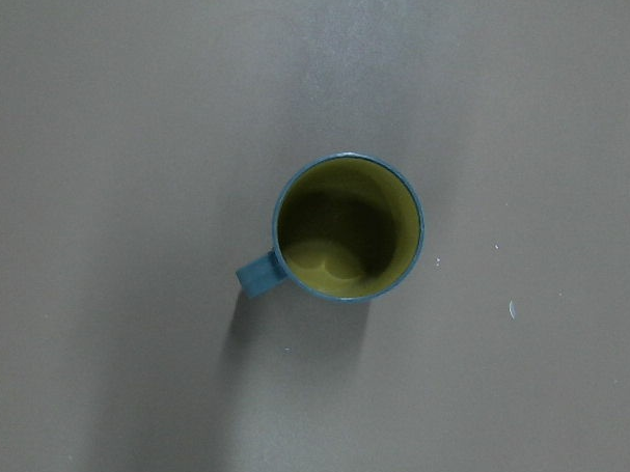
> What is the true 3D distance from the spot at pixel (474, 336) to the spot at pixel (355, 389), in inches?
Close to 3.9 inches.
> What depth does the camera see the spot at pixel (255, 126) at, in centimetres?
Depth: 36.3 centimetres.
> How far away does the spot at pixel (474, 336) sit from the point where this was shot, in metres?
It's roughly 0.365 metres from the lens.
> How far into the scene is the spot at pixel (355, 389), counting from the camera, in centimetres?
Somewhere near 35.3 centimetres.
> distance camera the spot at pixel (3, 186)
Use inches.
I'd say 13.4 inches.
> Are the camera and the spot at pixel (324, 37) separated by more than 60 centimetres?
No
